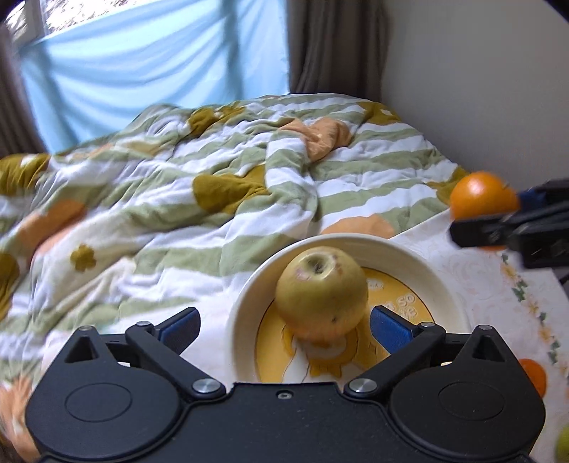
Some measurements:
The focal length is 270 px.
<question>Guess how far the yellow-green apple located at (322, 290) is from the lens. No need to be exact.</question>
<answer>17 cm</answer>
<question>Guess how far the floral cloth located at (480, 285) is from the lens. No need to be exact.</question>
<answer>24 cm</answer>
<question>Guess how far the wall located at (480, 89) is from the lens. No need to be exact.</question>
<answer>58 cm</answer>
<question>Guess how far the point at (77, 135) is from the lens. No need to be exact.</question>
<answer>95 cm</answer>
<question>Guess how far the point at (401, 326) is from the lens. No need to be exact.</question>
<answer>11 cm</answer>
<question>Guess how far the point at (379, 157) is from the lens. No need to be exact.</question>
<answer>70 cm</answer>
